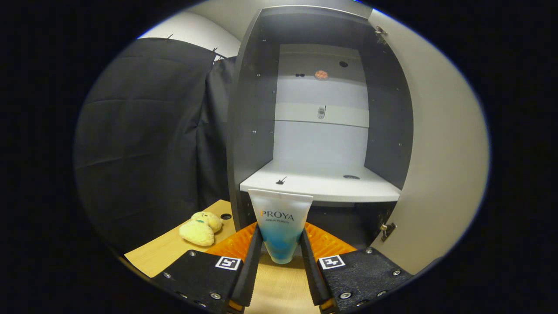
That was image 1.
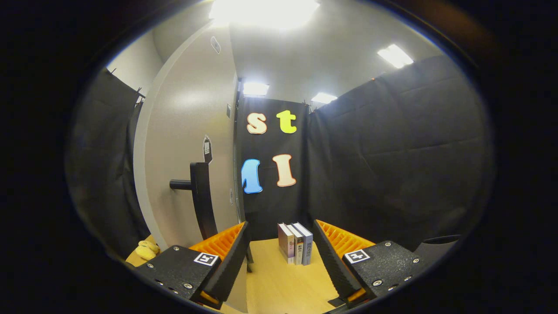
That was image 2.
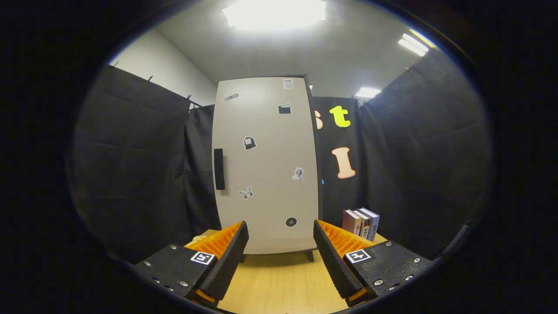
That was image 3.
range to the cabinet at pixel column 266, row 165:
42.2cm.
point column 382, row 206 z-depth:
87.5cm.
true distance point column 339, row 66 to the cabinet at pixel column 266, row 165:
246.9cm.
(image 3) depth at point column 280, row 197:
41.8cm.
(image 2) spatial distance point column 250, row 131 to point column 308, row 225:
106.8cm.
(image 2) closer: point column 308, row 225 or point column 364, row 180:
Point column 364, row 180.
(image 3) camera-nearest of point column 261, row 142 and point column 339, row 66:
Point column 261, row 142.
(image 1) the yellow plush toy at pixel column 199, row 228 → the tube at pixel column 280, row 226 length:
42.6cm.
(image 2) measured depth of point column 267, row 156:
119.5cm.
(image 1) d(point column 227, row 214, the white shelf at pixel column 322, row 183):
51.0cm.
